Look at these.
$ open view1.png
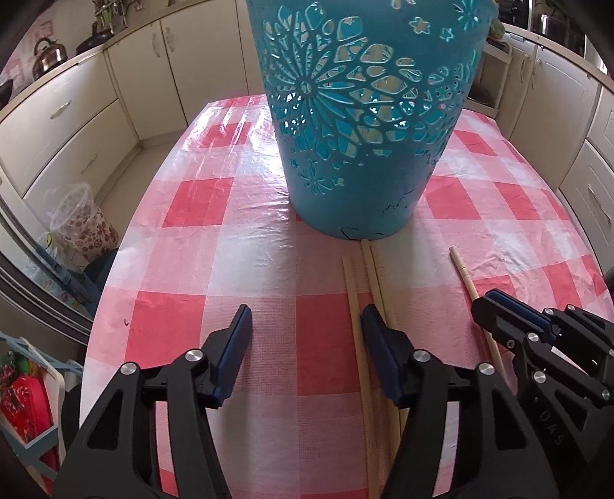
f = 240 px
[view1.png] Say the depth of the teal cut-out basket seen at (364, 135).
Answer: Roughly 9 centimeters.
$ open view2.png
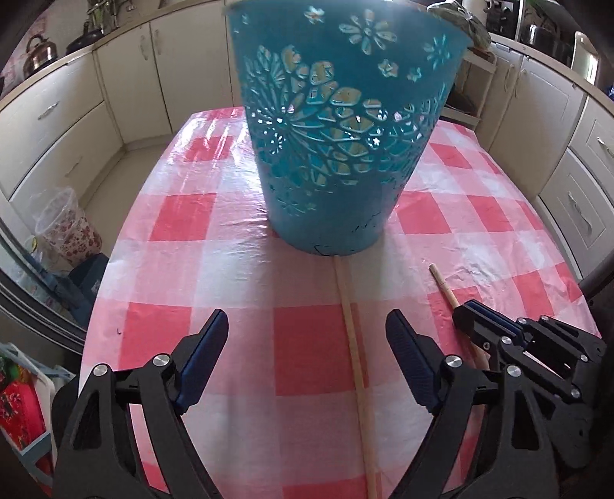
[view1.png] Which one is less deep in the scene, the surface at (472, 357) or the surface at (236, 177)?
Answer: The surface at (472, 357).
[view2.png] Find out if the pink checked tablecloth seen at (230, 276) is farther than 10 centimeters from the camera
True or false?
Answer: True.
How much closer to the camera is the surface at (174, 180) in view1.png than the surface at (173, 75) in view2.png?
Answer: 56 centimeters.
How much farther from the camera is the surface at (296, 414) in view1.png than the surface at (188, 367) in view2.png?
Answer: 3 centimeters.
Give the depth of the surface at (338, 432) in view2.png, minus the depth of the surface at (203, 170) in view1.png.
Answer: -10 centimeters.
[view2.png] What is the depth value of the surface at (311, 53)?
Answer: Roughly 6 centimeters.
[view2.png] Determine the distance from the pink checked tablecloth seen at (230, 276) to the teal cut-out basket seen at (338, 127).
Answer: Roughly 12 centimeters.
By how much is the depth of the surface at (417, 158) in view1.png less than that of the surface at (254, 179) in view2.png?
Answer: 12 centimeters.
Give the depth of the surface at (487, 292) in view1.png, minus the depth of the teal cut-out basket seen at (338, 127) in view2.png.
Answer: 3 centimeters.
